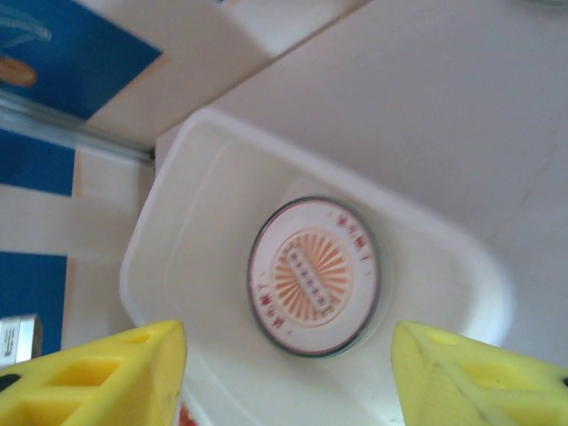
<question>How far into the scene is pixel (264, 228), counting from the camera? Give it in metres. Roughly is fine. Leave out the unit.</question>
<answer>0.46</answer>
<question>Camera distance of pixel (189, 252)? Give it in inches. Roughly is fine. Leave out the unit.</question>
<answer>17</answer>
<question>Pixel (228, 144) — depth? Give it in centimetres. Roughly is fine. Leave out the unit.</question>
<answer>40</answer>
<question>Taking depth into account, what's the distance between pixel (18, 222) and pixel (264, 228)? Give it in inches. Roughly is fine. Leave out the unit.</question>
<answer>17</answer>
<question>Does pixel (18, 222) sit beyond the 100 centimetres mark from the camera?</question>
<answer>no</answer>
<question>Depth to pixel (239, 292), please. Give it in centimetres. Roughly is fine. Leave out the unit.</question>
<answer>49</answer>
